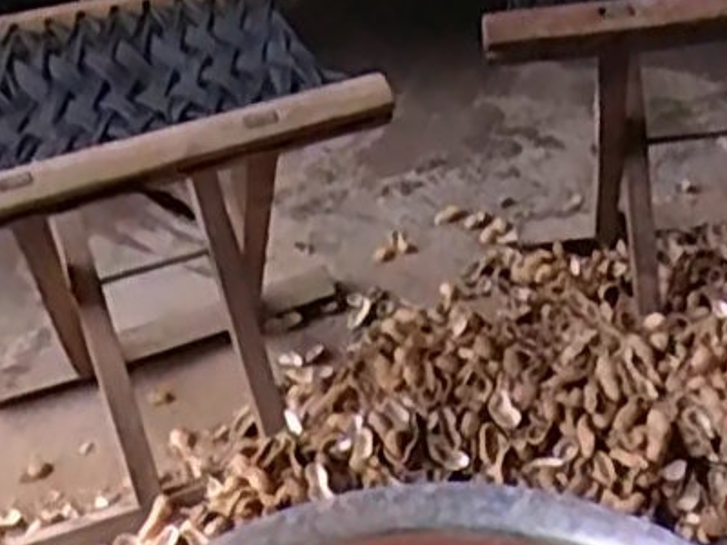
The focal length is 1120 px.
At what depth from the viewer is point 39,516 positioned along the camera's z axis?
2.899 feet

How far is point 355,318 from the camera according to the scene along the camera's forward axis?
1.01 metres

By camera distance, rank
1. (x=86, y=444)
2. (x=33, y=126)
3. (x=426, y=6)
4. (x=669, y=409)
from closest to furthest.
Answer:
(x=33, y=126) → (x=669, y=409) → (x=86, y=444) → (x=426, y=6)

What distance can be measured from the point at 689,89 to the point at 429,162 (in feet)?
0.94

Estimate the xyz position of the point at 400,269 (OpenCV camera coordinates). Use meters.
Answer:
(0.036, -0.002, 1.057)

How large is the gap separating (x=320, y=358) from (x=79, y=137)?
0.36 metres

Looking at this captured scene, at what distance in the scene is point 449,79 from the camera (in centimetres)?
123.5

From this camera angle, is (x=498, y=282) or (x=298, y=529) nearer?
(x=298, y=529)

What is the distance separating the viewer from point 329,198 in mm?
1144

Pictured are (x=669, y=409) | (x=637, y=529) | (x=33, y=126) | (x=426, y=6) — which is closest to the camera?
(x=637, y=529)

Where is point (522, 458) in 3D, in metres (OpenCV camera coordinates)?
(0.117, 0.137, 0.812)

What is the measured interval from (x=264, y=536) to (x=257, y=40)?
342 millimetres

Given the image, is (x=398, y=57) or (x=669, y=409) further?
(x=398, y=57)

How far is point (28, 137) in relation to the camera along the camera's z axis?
697 millimetres

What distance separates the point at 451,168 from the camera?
1153 mm

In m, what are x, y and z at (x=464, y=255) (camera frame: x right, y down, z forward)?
(0.096, -0.016, 1.060)

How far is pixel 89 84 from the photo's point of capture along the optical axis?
75.6 cm

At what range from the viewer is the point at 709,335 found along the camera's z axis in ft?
2.78

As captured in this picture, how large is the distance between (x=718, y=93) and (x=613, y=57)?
18.14 inches

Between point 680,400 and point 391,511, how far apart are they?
0.28m

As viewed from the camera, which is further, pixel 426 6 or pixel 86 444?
pixel 426 6

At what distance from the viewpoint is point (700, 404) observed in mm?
795

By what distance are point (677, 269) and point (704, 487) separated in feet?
0.71
